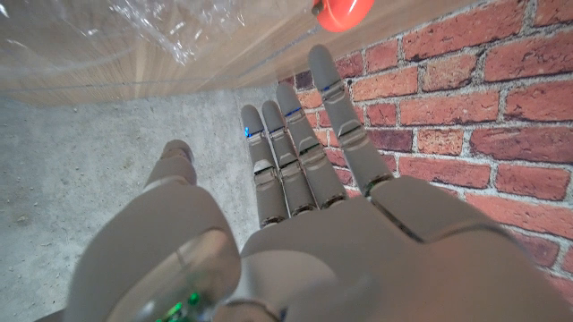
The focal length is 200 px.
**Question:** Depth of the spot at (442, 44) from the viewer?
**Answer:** around 16.3 in

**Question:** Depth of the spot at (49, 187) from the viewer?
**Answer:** around 21.9 in

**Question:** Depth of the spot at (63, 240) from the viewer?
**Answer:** around 23.0 in

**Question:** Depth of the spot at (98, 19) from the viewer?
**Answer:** around 7.8 in

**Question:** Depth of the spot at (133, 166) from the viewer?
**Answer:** around 26.5 in

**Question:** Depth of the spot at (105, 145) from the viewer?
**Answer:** around 24.5 in

